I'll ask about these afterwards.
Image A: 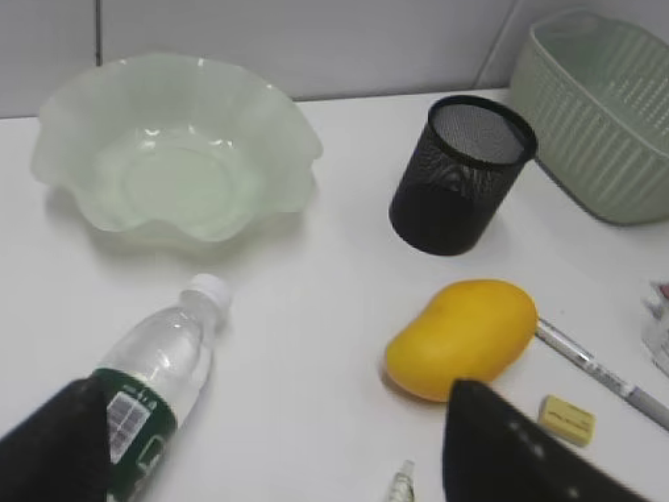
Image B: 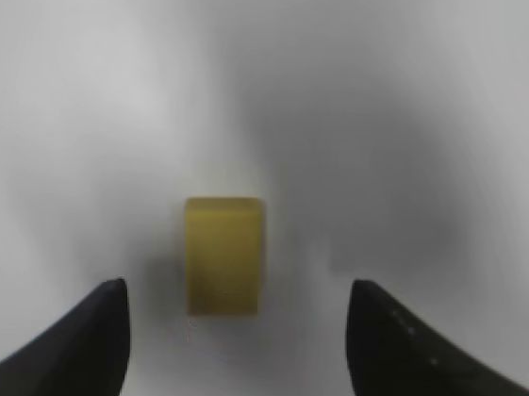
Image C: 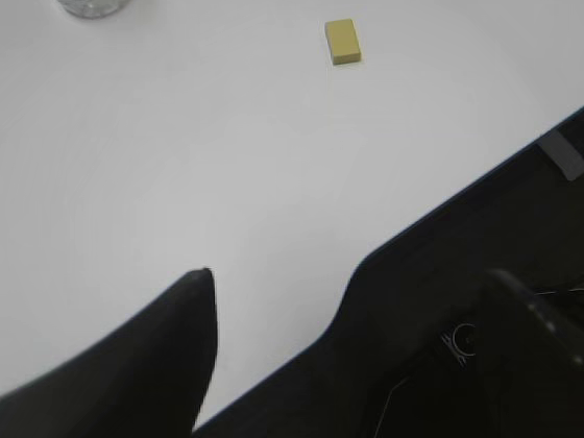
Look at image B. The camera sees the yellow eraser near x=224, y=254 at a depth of 12.9 cm.
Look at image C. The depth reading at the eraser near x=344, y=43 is 37.6 cm.
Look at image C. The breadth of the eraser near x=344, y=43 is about 2.3 cm.
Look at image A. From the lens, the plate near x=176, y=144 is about 55.6 cm away.
